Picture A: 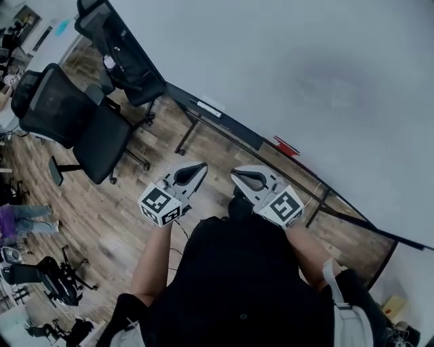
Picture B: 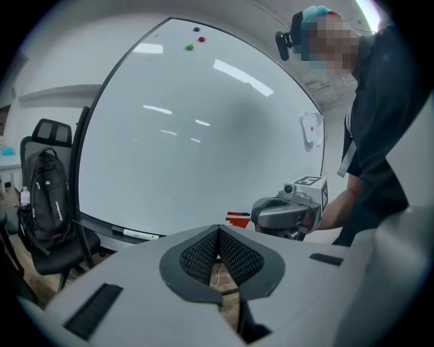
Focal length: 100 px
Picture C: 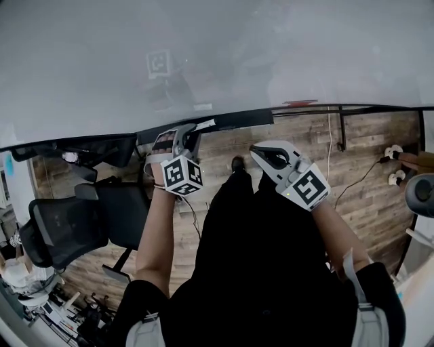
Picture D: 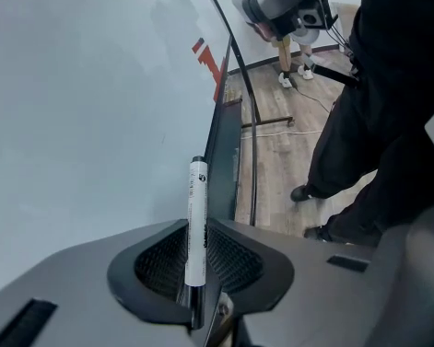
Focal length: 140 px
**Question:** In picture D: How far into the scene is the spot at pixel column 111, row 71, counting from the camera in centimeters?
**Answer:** 6.8 cm.

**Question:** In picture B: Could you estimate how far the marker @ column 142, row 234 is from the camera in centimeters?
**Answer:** 22.5 cm.

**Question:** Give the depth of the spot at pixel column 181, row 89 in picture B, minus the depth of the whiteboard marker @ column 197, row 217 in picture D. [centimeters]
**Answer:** 11.9 cm.

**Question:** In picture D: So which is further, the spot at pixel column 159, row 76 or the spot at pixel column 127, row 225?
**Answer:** The spot at pixel column 159, row 76.

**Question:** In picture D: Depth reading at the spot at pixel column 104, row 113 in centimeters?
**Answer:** 6.9 cm.

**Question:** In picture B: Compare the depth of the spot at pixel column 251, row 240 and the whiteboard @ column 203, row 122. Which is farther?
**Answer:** The whiteboard @ column 203, row 122.

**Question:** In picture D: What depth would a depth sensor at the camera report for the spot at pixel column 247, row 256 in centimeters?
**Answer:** 7.6 cm.

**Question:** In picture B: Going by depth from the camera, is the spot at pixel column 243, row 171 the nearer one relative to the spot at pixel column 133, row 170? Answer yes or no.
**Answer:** No.

